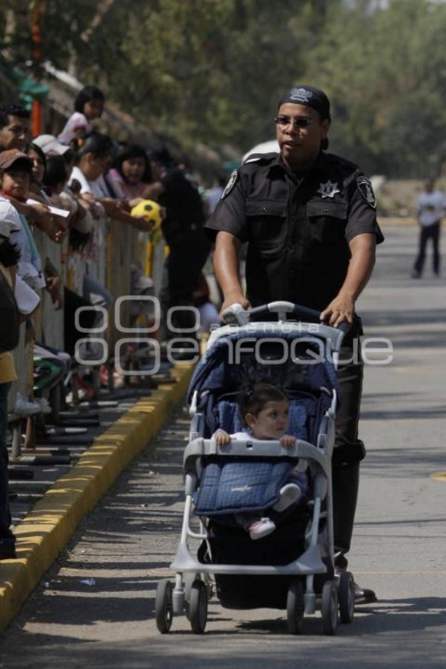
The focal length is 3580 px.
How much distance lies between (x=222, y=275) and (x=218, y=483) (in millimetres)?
1347

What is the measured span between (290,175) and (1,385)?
1.68 m

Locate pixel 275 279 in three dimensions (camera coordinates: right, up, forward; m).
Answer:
(0.21, 0.22, 14.54)

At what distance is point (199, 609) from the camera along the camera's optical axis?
517 inches

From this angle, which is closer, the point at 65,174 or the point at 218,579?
the point at 218,579

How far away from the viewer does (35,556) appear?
1518 cm

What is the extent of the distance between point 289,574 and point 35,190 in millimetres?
9489

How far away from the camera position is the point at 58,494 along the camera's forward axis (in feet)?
59.8

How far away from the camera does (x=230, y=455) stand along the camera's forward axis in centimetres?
1329

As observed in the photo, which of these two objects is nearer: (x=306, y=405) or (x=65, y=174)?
(x=306, y=405)

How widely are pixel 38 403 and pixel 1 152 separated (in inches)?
67.0

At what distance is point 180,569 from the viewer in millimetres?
13062

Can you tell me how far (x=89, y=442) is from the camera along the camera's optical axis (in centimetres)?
2252

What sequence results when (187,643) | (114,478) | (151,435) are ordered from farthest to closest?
(151,435) → (114,478) → (187,643)

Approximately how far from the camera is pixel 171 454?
78.6ft

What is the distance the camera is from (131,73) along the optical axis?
75375 millimetres

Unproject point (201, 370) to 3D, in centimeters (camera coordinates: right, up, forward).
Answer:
(-8, -14, 1382)

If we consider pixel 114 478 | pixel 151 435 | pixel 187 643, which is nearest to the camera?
pixel 187 643

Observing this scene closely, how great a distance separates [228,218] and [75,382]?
12.0m

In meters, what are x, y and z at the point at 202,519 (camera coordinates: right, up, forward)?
(-0.08, -0.70, 13.50)

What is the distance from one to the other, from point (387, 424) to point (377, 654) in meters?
14.0

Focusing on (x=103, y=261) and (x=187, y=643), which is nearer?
(x=187, y=643)

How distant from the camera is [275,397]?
13375mm
